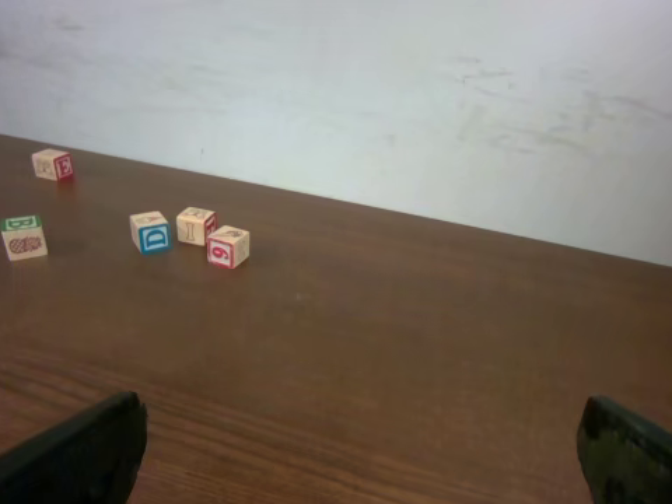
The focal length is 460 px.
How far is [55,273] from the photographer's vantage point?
0.426 m

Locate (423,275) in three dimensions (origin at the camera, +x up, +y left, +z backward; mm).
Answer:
(-25, -97, -496)

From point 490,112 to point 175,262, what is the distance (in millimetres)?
404

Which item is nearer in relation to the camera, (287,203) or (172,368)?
(172,368)

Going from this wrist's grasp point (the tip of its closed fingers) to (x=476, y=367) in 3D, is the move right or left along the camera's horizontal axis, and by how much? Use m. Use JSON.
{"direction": "right", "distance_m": 0.113}

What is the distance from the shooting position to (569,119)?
1.737 ft

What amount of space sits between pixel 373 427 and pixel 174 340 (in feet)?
0.558

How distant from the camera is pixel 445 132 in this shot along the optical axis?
1.879 feet

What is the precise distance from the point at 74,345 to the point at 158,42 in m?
0.435

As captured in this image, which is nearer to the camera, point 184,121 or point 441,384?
point 441,384

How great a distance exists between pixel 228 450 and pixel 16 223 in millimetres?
320

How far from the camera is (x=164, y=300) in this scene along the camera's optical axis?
1.342 ft

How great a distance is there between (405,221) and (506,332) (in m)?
0.233

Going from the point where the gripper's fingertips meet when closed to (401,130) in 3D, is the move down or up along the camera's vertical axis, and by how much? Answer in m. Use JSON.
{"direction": "up", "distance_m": 0.192}

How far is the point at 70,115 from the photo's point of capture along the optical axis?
0.692m

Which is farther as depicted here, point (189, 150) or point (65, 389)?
point (189, 150)

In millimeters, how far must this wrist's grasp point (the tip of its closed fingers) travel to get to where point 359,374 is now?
264

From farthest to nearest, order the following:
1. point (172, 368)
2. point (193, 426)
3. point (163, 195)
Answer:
point (163, 195)
point (172, 368)
point (193, 426)

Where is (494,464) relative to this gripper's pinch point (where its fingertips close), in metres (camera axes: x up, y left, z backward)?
(-0.104, -0.099, -0.197)

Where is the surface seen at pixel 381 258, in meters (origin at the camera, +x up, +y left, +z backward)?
(-0.007, -0.053, -0.518)

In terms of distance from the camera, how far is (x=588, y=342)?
419 millimetres

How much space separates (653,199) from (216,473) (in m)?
0.581

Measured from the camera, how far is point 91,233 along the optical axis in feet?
1.626

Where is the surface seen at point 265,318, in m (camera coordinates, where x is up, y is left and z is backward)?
(-0.058, 0.061, -0.401)

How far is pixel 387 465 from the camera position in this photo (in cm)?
28.4

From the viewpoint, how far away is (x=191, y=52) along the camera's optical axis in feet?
1.985

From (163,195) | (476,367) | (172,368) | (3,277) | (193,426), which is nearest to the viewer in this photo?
(193,426)
